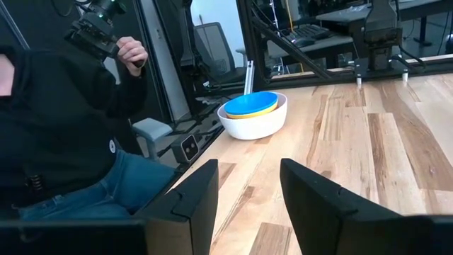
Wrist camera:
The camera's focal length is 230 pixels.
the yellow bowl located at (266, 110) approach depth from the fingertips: 35.3 centimeters.
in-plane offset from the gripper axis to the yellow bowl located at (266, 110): Right by 6.1 centimeters, down by 7.5 centimeters.
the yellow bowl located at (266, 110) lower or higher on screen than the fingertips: Higher.
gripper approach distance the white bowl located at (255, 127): 35.7 centimeters.
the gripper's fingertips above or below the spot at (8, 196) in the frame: Above.
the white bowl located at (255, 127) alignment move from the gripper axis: Right by 4.1 centimeters, down by 11.3 centimeters.
